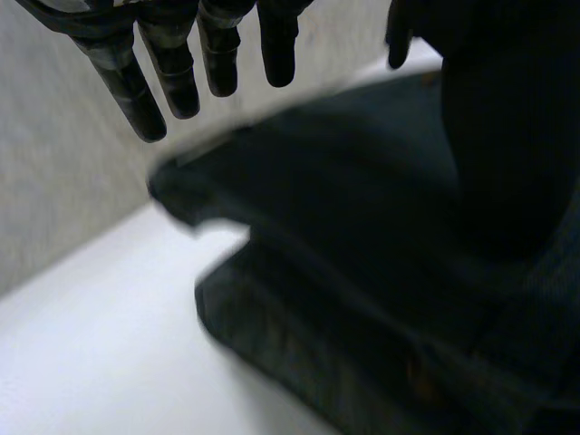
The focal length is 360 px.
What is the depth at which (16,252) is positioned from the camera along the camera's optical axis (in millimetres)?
504

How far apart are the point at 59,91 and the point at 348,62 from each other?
532 mm

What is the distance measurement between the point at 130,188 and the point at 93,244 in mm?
102

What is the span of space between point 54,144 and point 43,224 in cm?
11.7

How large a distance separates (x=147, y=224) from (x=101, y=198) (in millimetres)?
83

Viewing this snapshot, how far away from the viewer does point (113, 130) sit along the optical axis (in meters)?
0.54

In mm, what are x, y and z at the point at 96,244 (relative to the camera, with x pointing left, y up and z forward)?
(297, -36, 541)

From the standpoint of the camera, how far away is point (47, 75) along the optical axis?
19.22 inches

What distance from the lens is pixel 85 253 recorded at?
0.53 metres

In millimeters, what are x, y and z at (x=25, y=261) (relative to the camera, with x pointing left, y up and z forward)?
(384, -59, 511)

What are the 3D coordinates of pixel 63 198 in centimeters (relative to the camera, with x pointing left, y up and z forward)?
(33.6, 3.2, 52.3)

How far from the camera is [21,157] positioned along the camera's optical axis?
1.604 feet

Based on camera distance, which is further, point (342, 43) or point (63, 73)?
point (342, 43)

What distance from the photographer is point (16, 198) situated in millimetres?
494

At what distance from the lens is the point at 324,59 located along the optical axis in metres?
0.71

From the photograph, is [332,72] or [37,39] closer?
[37,39]

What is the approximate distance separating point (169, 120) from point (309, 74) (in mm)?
290

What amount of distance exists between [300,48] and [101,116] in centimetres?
37.7

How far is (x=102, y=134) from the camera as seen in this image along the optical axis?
1.754ft

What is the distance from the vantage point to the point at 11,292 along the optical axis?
50.8cm
